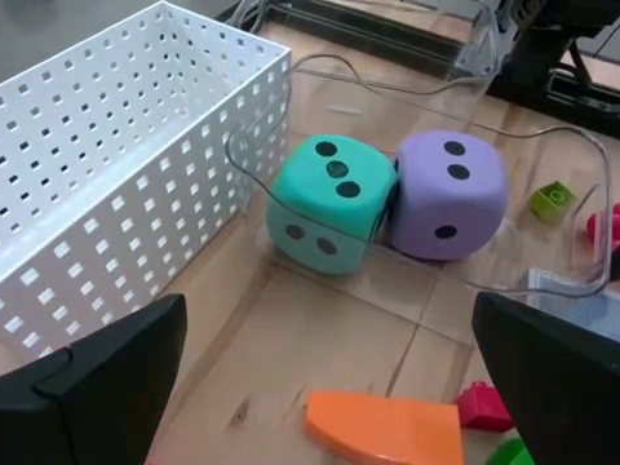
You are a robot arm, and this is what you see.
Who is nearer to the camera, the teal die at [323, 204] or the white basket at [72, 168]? the teal die
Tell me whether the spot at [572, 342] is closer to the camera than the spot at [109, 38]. yes
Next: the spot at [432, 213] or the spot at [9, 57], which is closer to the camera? the spot at [432, 213]
